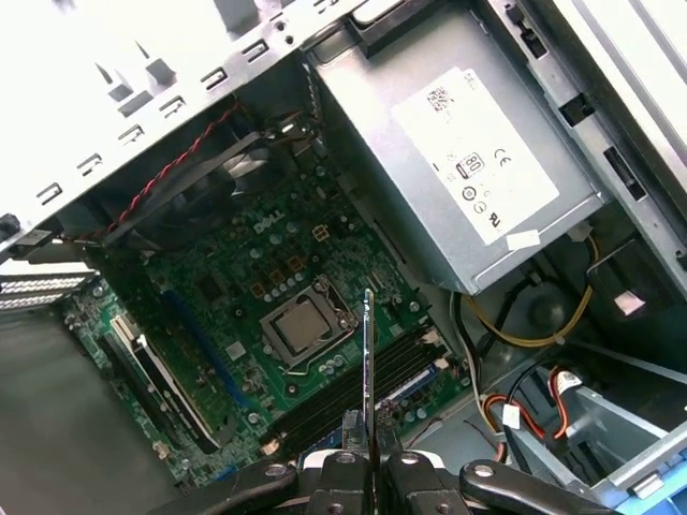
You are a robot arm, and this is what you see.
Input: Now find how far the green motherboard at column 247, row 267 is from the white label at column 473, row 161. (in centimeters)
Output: Around 20.4 centimeters.
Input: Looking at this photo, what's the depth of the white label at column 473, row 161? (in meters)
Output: About 0.199 meters from the camera.
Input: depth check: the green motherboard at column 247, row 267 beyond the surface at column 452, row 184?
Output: Yes
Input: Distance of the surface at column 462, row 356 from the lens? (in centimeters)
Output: The depth is 34.2 centimeters.
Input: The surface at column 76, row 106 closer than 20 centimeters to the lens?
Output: No
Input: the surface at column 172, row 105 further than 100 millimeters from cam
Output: Yes
